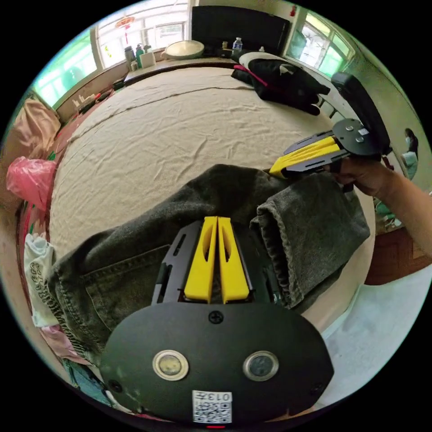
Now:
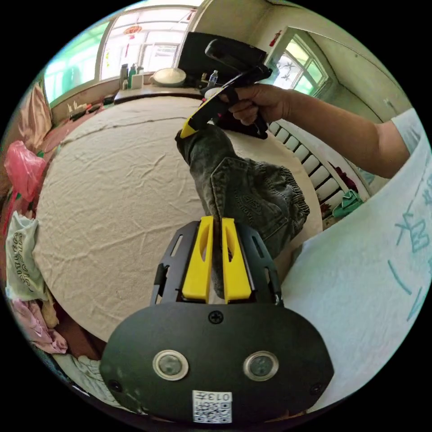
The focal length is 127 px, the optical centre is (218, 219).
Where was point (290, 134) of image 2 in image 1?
[335, 110]
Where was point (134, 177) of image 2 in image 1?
[167, 179]
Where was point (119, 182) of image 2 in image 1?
[144, 190]
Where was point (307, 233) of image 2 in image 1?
[365, 245]
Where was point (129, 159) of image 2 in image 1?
[154, 151]
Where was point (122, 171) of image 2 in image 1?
[147, 171]
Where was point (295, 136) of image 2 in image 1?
[341, 113]
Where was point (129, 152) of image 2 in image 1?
[152, 140]
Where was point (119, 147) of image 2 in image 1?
[138, 135]
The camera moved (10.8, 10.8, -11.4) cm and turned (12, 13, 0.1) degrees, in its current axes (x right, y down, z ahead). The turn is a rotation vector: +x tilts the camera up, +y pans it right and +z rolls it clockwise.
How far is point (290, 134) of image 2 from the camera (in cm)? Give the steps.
Match in image 1: (335, 110)
Lens distortion: too large to triangulate
Depth ≈ 122.5 cm
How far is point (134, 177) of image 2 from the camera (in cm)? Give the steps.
Match in image 1: (167, 179)
Lens distortion: too large to triangulate
Depth ≈ 36.7 cm
